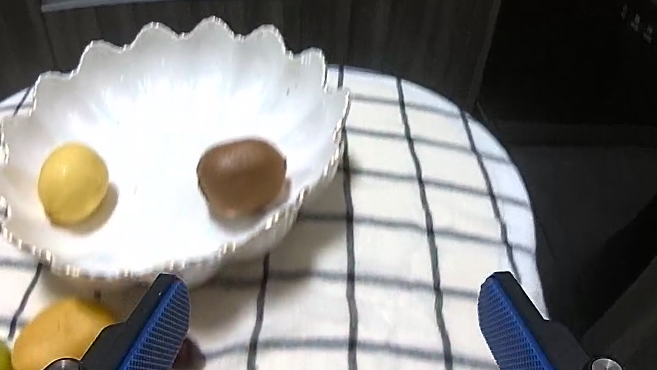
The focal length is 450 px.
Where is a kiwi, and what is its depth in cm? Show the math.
Pixel: (242, 174)
Edge pixels: (200, 190), (286, 168)
Apparent span = sqrt((286 - 200)^2 + (190 - 168)^2) = 89 px
Actual span ≈ 6.2 cm
Depth = focal length * actual span / apparent span = 450 * 6.2 / 89 = 31.3 cm
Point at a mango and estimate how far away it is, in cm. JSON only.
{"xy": [59, 337], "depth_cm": 21.3}
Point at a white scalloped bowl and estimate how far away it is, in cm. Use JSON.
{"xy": [182, 72], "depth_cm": 41.9}
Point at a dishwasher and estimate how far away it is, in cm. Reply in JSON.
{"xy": [631, 50], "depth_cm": 45.0}
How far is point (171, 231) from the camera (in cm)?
31.2
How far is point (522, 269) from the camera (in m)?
0.305
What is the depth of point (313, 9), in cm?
87.0
